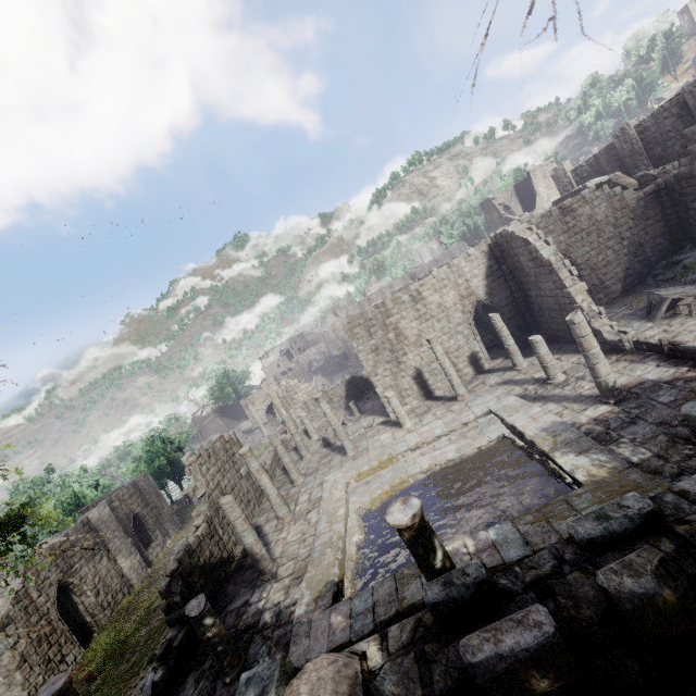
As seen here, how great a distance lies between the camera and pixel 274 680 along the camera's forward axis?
2.78 m

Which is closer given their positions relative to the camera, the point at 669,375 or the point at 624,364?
the point at 669,375

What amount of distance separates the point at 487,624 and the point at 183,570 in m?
13.8

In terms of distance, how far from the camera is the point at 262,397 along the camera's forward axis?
42.1 meters

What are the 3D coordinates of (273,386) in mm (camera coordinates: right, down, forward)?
(-6833, 3541, 31922)

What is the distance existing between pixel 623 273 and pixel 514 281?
259 inches

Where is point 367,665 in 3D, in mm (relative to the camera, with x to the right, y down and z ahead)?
(150, 2491, 2734)

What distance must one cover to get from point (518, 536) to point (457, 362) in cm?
1414

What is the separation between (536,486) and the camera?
413 inches

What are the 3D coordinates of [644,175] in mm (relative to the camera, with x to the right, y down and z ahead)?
(17337, -10084, 20359)

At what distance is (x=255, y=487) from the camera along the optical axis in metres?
20.2

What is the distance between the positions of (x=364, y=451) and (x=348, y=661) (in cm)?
1676

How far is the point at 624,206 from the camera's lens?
66.6ft

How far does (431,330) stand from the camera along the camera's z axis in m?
21.6

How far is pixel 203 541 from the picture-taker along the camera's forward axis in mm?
14391

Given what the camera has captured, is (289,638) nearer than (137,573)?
Yes

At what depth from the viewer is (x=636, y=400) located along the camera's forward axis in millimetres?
11258

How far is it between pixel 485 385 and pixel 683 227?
14685 mm

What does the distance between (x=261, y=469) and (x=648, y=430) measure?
1451 cm

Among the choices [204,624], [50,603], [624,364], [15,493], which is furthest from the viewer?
[15,493]

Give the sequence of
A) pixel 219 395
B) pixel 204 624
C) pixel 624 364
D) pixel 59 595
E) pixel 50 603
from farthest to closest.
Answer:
pixel 219 395
pixel 59 595
pixel 50 603
pixel 624 364
pixel 204 624

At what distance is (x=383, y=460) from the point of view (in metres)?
16.4

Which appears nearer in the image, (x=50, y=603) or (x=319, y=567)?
(x=319, y=567)
